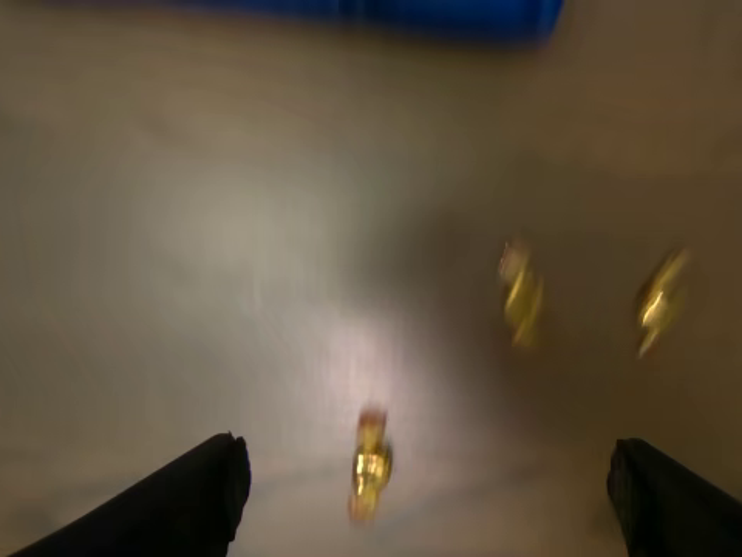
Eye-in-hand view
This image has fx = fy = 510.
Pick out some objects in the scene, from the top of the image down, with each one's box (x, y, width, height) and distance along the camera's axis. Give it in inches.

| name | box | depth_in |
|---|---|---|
| gold wrapped candy | [499, 240, 45, 108] | 11.3 |
| gold wrapped candy | [637, 249, 52, 108] | 11.6 |
| gold wrapped candy | [349, 408, 44, 115] | 11.3 |

